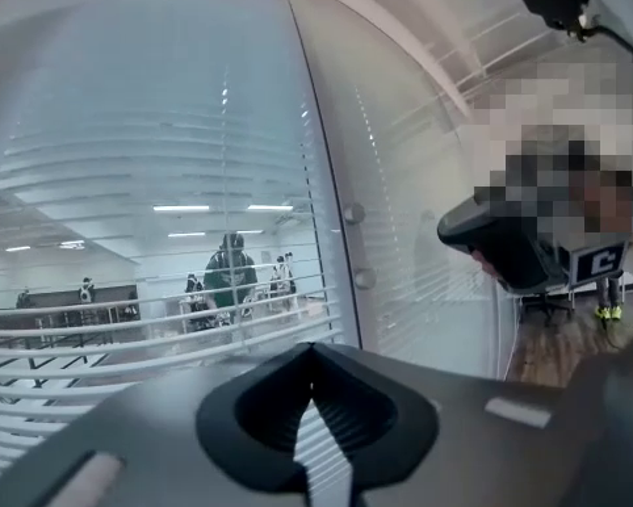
The depth of the knobs located at x=353, y=216 is twenty-eight centimetres.
The depth of the surface at x=482, y=310 is sixty-five centimetres.
The depth of the surface at x=193, y=237 is eighteen centimetres.
The depth of the surface at x=413, y=218 is forty-one centimetres.
The depth of the surface at x=170, y=367 is fifteen centimetres.
The depth of the surface at x=166, y=284 is sixteen centimetres.
From the viewpoint of this photo, the surface at x=409, y=267 is thirty-eight centimetres away.
